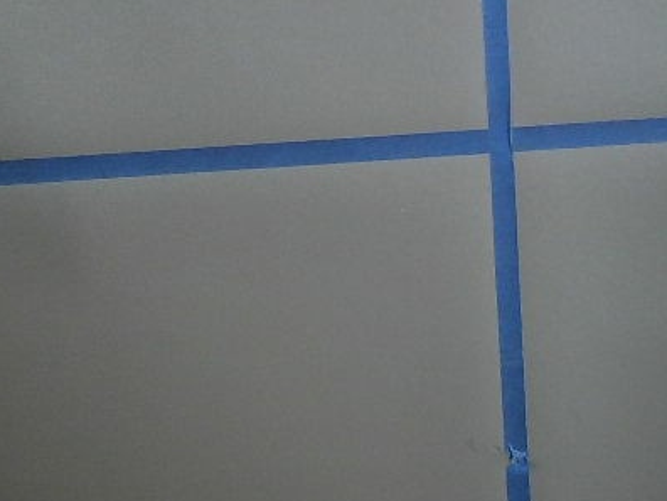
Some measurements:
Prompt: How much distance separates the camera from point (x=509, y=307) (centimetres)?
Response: 32.4 centimeters

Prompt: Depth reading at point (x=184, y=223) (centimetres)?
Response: 33.1 centimeters

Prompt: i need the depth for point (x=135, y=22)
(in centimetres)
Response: 33.0 centimeters

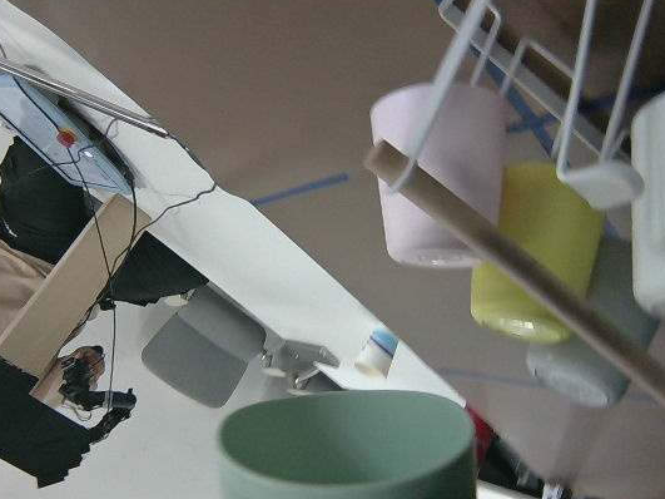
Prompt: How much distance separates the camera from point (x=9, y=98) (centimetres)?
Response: 100.0 centimeters

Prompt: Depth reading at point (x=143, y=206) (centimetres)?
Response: 123.9 centimeters

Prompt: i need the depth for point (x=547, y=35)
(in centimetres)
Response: 35.8 centimeters

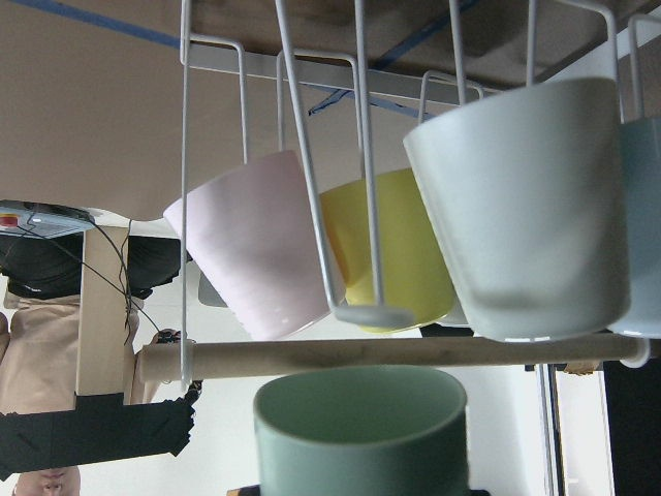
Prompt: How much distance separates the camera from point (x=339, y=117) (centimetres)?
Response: 36.4 centimeters

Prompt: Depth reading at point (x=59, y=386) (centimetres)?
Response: 145.5 centimeters

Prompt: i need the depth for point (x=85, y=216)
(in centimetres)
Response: 102.7 centimeters

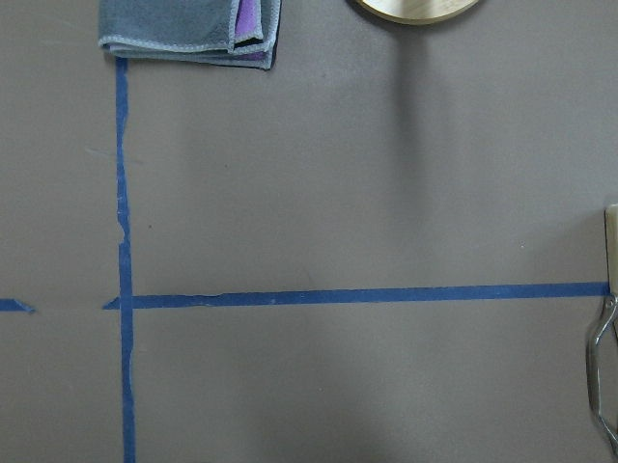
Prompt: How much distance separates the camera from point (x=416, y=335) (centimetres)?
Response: 32.9 centimeters

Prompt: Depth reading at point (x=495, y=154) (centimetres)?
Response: 32.7 centimeters

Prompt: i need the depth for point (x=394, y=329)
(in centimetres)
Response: 33.0 centimeters

